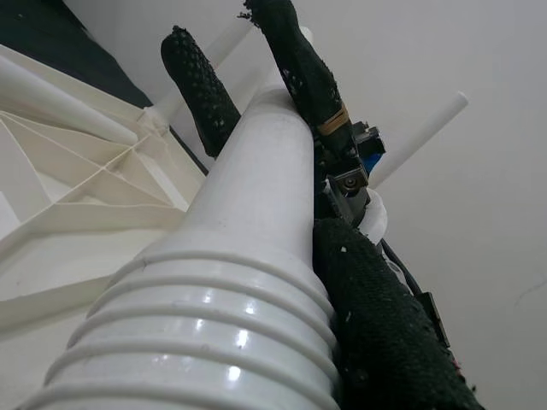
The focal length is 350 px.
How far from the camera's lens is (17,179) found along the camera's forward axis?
0.257 metres

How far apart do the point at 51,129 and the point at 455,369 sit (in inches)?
14.40

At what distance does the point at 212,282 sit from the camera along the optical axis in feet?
0.220

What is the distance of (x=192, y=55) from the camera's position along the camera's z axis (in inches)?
6.02

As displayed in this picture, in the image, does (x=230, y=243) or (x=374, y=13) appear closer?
(x=230, y=243)

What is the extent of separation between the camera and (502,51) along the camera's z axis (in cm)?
61.6

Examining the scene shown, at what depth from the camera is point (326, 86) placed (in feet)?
0.484

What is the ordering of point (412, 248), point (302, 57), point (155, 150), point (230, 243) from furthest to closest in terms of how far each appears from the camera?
point (412, 248)
point (155, 150)
point (302, 57)
point (230, 243)

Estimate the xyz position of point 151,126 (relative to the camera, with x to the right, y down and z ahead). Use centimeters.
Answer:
(-19.1, -12.1, 53.3)

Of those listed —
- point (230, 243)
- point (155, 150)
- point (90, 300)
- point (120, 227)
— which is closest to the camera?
point (230, 243)

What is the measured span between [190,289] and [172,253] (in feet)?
0.034

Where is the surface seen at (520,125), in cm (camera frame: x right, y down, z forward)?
(44.2, -14.4, 62.3)

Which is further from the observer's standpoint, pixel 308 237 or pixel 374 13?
pixel 374 13

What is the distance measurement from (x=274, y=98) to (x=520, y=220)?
66.7 cm

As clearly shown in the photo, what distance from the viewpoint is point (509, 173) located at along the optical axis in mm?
635

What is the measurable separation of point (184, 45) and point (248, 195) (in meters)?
0.098

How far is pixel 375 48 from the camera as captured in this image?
0.658 metres

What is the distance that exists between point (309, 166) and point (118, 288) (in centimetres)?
7.7

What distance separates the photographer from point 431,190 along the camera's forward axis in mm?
664

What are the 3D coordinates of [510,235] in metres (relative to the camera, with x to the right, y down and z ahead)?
(0.440, 0.056, 0.646)

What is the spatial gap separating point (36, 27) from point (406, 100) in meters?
0.624

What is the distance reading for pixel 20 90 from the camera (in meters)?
0.319

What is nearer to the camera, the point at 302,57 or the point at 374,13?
the point at 302,57
